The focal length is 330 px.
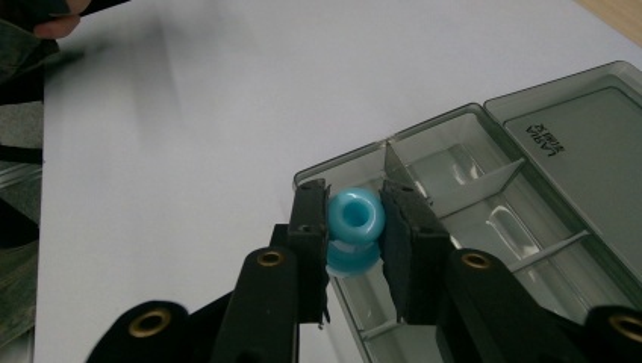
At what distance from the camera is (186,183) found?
10.29 inches

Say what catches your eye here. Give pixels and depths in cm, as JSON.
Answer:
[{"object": "spool", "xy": [352, 220], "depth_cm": 9.8}]

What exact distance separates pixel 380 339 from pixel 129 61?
1.178 ft

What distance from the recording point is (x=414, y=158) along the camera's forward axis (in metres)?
0.237

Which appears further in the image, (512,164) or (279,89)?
(279,89)

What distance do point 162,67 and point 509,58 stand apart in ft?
1.074

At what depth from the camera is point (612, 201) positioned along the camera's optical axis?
0.675ft

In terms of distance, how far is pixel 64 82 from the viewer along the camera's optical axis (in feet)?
1.123

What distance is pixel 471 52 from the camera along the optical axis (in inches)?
11.36

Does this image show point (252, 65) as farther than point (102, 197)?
Yes

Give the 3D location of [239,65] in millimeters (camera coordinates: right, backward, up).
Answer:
(-78, -320, 113)

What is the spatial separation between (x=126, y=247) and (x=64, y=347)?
0.230 feet

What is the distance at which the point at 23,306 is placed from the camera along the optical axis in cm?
31.6

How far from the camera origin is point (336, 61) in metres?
0.305

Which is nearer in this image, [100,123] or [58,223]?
[58,223]

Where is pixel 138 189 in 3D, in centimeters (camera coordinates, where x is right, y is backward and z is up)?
(-14.7, -26.5, -0.7)

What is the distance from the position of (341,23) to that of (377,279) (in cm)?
25.4

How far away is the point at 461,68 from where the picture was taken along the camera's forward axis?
281 millimetres
